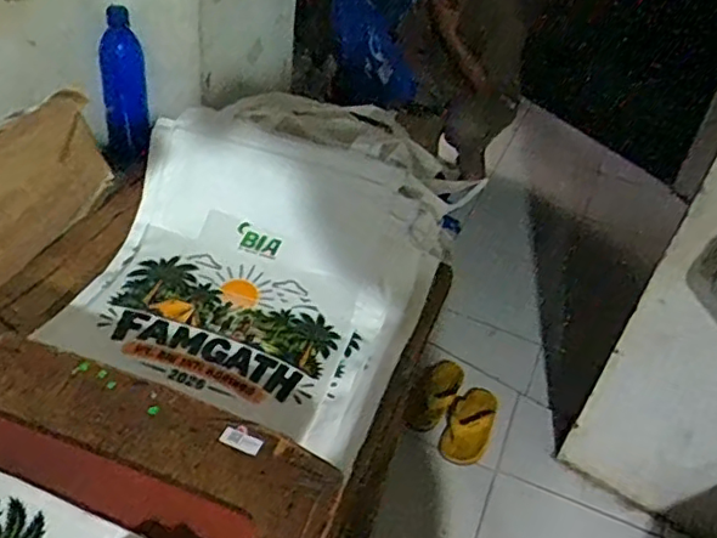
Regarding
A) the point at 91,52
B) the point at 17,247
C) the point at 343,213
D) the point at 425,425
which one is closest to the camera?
the point at 17,247

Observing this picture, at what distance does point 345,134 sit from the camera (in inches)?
39.43

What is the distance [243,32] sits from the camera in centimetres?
110.5

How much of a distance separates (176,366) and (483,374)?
4.626 feet

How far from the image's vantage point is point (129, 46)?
1.05 metres

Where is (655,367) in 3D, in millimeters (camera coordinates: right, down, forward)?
(653, 217, 1542)

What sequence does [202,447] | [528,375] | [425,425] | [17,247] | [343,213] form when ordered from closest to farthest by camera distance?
1. [17,247]
2. [202,447]
3. [343,213]
4. [425,425]
5. [528,375]

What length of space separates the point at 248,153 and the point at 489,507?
1.20 m

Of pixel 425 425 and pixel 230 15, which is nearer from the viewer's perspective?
pixel 230 15

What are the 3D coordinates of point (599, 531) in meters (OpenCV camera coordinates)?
(0.584, 0.636, 1.693)

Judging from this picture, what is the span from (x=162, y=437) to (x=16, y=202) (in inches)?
13.17

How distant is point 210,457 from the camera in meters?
0.54

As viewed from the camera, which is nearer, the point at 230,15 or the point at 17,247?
the point at 17,247

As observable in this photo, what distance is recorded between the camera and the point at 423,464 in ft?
5.65

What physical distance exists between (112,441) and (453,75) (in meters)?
2.19

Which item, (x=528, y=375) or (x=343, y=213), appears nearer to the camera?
(x=343, y=213)

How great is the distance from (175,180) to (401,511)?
41.44 inches

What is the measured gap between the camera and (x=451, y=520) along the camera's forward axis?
1.65 m

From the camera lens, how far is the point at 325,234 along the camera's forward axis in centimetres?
85.8

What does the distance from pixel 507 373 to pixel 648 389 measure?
534mm

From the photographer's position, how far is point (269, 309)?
33.14 inches

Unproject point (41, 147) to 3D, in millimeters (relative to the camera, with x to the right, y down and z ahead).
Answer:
(-126, -48, 271)

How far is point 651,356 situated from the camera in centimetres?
153.1
